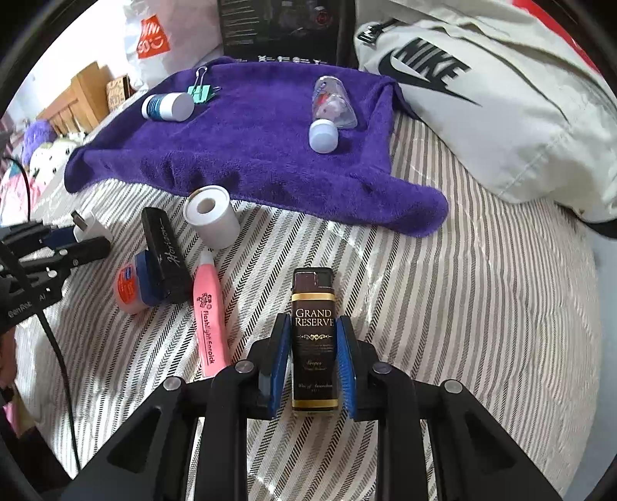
1. Say how far the surface at (x=213, y=98) is from the surface at (x=219, y=380). Measure in inches.
approximately 12.5 inches
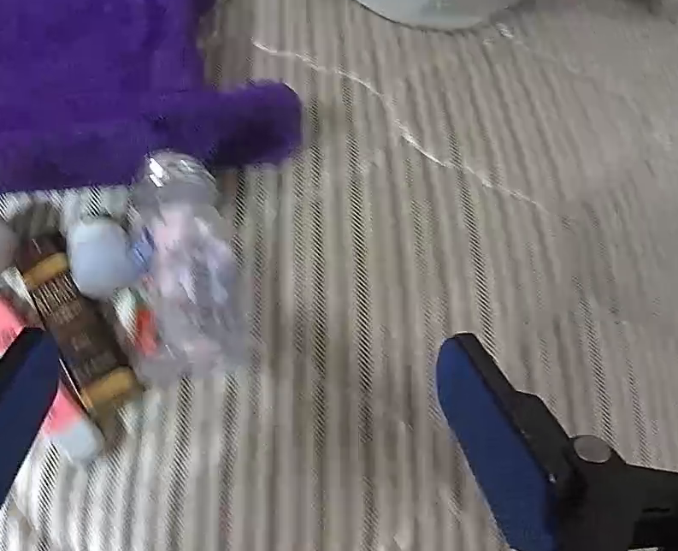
2. Say how far the surface at (x=181, y=377) is from the surface at (x=520, y=424). Measure in inches.
approximately 5.1 inches
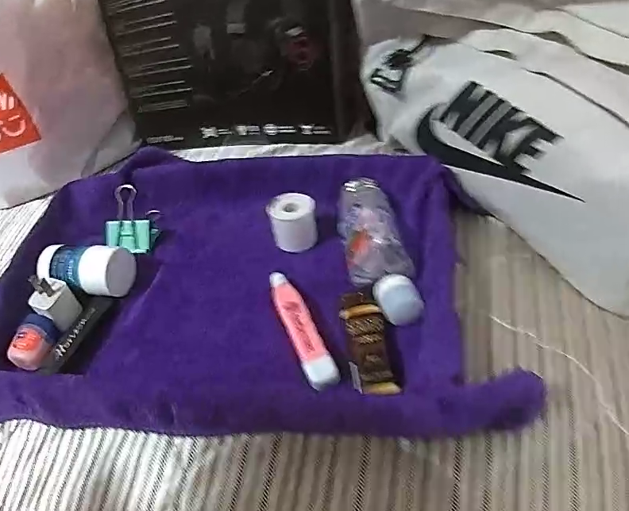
3. Say how far the surface at (x=144, y=195) is from the surface at (x=31, y=64). Measure in inches.
approximately 6.7 inches
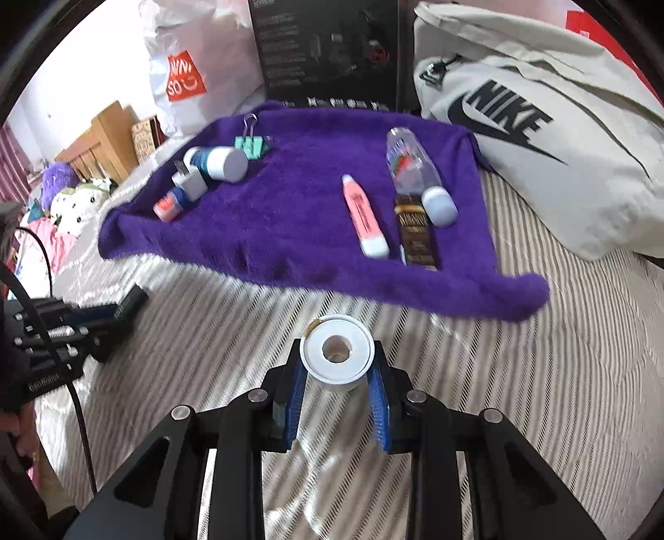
4. Say how far the surface at (x=267, y=276) is from the surface at (x=171, y=169). Measure in inches.
approximately 8.6 inches
